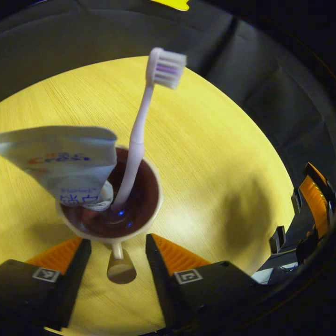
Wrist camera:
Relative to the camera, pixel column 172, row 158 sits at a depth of 218 millimetres.
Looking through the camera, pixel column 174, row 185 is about 204 millimetres away.
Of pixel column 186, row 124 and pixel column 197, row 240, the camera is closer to pixel column 197, row 240.
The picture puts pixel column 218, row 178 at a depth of 238 millimetres.
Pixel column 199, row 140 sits 255 millimetres from the camera.
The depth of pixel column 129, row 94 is 244 millimetres.
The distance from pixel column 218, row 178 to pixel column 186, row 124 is 120 millimetres.
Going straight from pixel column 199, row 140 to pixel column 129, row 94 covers 159 millimetres.
